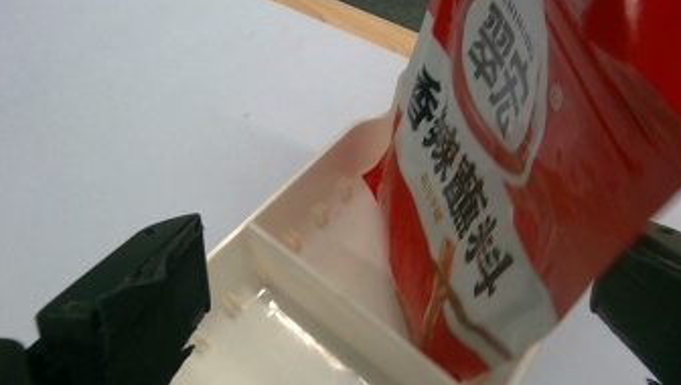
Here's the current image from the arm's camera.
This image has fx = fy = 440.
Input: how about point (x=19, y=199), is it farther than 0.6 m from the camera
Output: No.
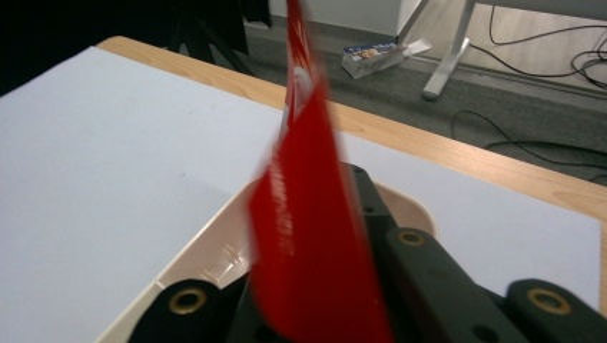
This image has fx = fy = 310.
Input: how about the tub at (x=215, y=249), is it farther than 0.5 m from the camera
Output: No.
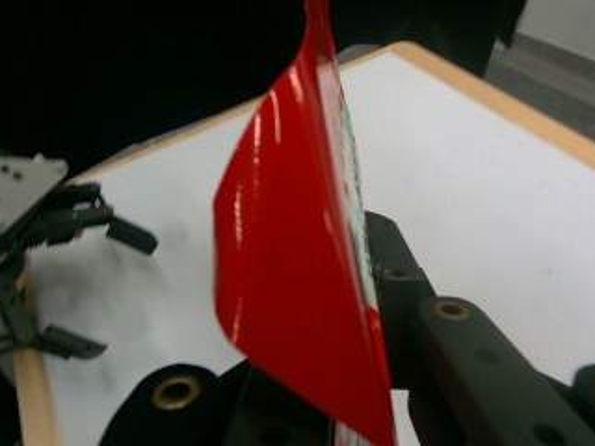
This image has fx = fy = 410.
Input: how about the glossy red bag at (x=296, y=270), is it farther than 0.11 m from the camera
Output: No.
